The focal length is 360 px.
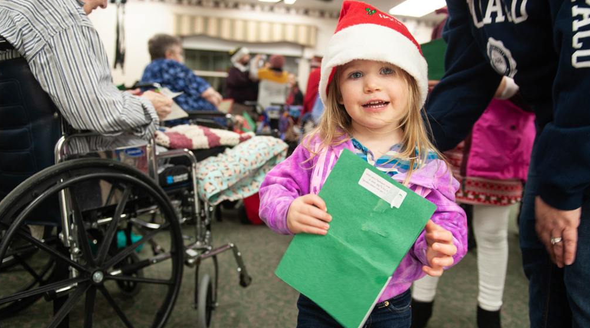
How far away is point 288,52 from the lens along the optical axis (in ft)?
22.4

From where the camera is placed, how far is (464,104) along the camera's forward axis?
2.45 feet

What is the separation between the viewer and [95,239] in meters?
1.18

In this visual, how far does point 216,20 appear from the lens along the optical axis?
18.3 feet

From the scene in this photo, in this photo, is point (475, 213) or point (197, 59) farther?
point (197, 59)

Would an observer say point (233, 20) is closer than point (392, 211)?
No

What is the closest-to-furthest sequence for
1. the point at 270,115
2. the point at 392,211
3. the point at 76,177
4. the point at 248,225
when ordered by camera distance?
the point at 392,211
the point at 76,177
the point at 248,225
the point at 270,115

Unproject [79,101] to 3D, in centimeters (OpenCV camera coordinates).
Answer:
(-52, -15, 89)

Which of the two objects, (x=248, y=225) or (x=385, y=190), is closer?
(x=385, y=190)

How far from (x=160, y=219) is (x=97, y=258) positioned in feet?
4.08

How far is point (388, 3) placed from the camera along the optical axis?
2.59ft

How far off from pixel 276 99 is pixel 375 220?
3.94 meters

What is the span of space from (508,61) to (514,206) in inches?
115

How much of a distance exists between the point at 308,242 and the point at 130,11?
2.38 meters

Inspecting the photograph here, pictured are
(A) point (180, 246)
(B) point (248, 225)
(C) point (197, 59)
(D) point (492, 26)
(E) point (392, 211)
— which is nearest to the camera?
(E) point (392, 211)

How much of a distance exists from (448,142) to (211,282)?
37.2 inches

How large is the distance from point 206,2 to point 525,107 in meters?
2.37

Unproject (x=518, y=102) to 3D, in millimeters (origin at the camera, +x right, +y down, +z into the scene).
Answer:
(661, -182, 1064)

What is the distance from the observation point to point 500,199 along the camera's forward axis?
3.74ft

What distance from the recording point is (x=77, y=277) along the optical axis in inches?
36.0

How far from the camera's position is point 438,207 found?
0.58 meters

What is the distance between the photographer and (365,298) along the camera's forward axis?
1.62 feet

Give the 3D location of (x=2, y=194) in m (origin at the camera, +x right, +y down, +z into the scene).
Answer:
(-0.77, 0.08, 0.96)
